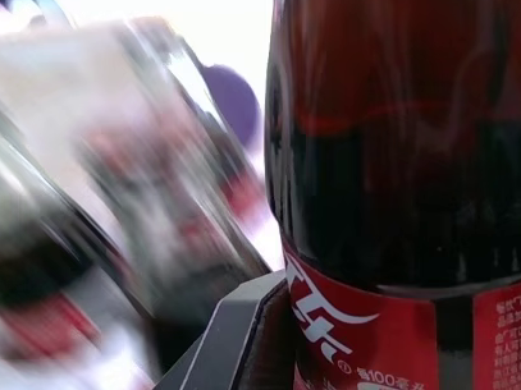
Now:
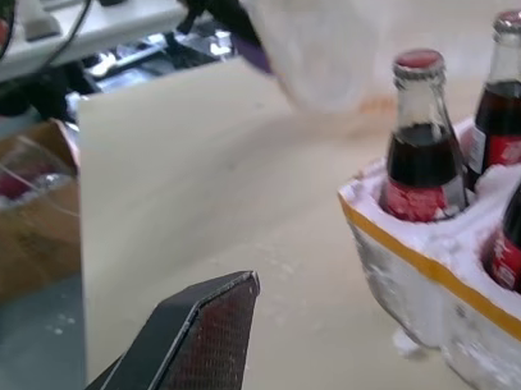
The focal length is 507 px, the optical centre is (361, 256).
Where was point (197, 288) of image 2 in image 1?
on the gripper
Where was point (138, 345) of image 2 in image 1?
on the gripper
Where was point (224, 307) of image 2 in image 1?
on the gripper
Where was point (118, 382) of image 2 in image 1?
on the gripper
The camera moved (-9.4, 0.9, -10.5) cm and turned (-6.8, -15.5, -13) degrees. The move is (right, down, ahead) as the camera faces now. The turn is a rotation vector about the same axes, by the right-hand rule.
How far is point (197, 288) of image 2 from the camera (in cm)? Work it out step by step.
In image 1: it moves with the camera, so can't triangulate
Depth ≈ 8.7 cm
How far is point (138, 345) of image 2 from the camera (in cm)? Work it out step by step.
In image 1: it moves with the camera, so can't triangulate
Depth ≈ 6.9 cm
